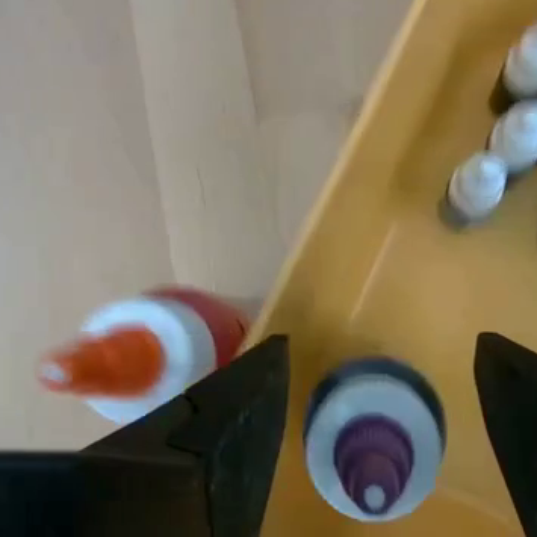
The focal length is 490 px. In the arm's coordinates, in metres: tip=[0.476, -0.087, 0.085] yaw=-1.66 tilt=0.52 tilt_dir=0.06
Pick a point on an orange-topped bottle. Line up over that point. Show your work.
Orange-topped bottle: at (127, 356)
Spot straight below the gripper: (388, 355)
Gap right in the image ≈ -0.053 m
Gap up in the image ≈ 0.000 m
Image right, in the arm's axes = (cos(yaw), sin(yaw)) = (cos(-1.66), sin(-1.66)) = (-0.089, -0.996)
Image up, in the arm's axes = (-sin(yaw), cos(yaw)) = (0.996, -0.089)
Move = gap right × image right + gap up × image up = -0.053 × (-0.089, -0.996) + 0.000 × (0.996, -0.089) = (0.005, 0.053) m
Target = tip + move = (0.476, -0.087) + (0.005, 0.053) = (0.481, -0.034) m
Length of the move = √(0.005² + 0.053²) = 0.053 m
Lined up before the move (within 0.02 m)? 0.053 ≥ 0.02, so no
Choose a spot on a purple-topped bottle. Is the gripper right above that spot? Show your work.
Purple-topped bottle: at (371, 439)
Spot straight below the gripper: (388, 355)
Gap right in the image ≈ -0.004 m
Gap up in the image ≈ -0.015 m
Image right, in the arm's axes = (cos(yaw), sin(yaw)) = (cos(-1.66), sin(-1.66)) = (-0.089, -0.996)
Image up, in the arm's axes = (-sin(yaw), cos(yaw)) = (0.996, -0.089)
Move = gap right × image right + gap up × image up = -0.004 × (-0.089, -0.996) + (-0.015) × (0.996, -0.089) = (-0.015, 0.005) m
Target = tip + move = (0.476, -0.087) + (-0.015, 0.005) = (0.461, -0.082) m
Length of the move = √((-0.015)² + 0.005²) = 0.016 m
Lined up (within 0.02 m)? 0.016 < 0.02, so yes
